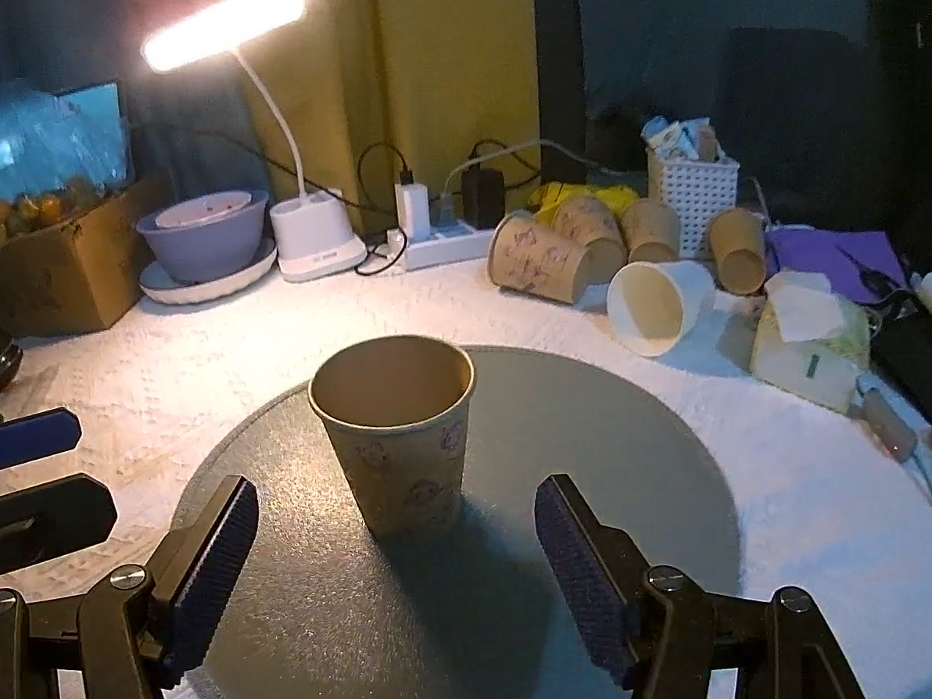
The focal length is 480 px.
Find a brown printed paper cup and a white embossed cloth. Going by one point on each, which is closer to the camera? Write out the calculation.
Brown printed paper cup: pixel (396, 436), depth ≈ 17.5 cm
White embossed cloth: pixel (184, 381), depth ≈ 37.4 cm
Depths: 17.5 < 37.4
Answer: brown printed paper cup
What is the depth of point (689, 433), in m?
0.252
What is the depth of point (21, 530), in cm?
7.7
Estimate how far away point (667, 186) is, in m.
0.443
